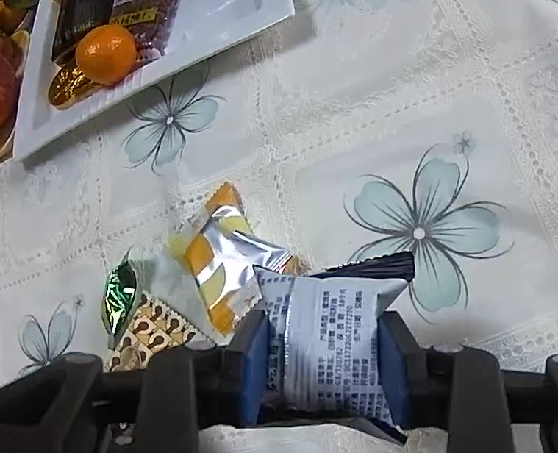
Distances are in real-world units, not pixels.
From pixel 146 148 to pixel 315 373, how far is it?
0.250 meters

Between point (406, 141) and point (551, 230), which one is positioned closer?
point (551, 230)

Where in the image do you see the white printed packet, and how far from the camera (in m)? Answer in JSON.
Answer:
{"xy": [335, 353], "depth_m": 0.135}

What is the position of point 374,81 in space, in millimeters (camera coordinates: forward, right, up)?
(286, 51, 78)

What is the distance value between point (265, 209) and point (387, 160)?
7.0cm

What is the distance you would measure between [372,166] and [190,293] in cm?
11.9

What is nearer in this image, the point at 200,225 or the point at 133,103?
the point at 200,225

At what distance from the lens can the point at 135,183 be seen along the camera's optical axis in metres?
0.342

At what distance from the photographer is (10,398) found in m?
0.078

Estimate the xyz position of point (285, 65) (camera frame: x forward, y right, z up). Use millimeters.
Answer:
(319, 3, 96)

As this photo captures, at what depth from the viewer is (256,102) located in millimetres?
318

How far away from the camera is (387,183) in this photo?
26.5 cm

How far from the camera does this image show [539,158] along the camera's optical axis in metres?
0.231

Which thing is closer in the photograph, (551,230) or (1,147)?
(551,230)

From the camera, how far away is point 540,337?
0.684ft

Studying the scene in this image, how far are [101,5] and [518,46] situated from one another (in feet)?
1.039

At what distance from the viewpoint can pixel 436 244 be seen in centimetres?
24.4

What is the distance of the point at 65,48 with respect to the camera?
403 mm
